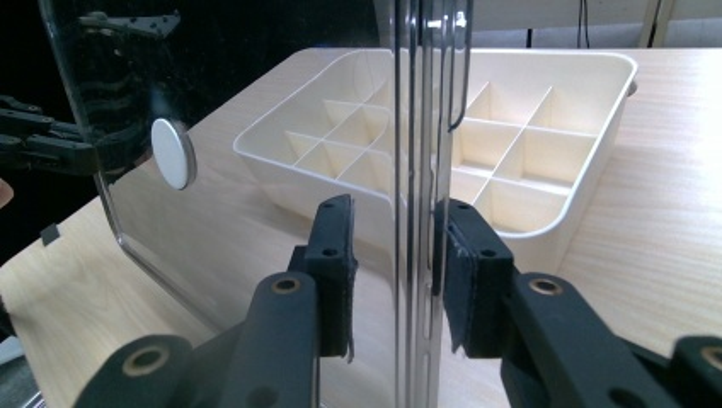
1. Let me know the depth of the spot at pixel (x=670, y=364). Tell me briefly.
The spot at pixel (x=670, y=364) has a depth from the camera of 58mm.
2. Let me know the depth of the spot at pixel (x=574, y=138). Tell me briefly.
The spot at pixel (x=574, y=138) has a depth from the camera of 270mm.
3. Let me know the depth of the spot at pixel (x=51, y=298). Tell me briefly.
The spot at pixel (x=51, y=298) has a depth from the camera of 392mm.
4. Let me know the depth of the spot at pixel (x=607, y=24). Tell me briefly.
The spot at pixel (x=607, y=24) has a depth from the camera of 1261mm.
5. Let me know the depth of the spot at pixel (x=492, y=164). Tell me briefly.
The spot at pixel (x=492, y=164) has a depth from the camera of 332mm.
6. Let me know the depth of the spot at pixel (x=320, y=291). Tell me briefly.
The spot at pixel (x=320, y=291) has a depth from the camera of 74mm.
